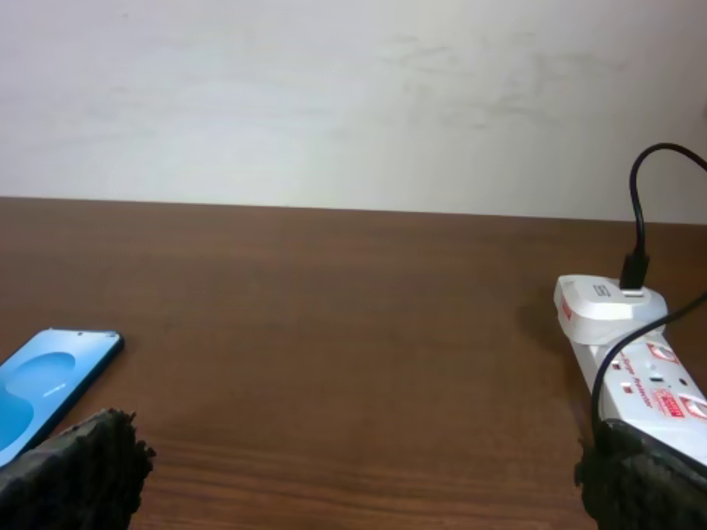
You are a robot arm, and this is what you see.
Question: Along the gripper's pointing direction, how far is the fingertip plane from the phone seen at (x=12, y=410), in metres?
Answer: 0.170

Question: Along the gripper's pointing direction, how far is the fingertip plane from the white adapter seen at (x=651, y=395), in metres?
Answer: 0.170

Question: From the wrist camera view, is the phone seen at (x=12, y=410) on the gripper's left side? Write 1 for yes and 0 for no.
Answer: 1

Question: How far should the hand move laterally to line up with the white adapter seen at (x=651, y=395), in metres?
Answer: right 0.181

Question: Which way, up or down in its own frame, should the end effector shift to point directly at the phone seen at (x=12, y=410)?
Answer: down

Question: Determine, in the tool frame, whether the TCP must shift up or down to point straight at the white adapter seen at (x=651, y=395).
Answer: down

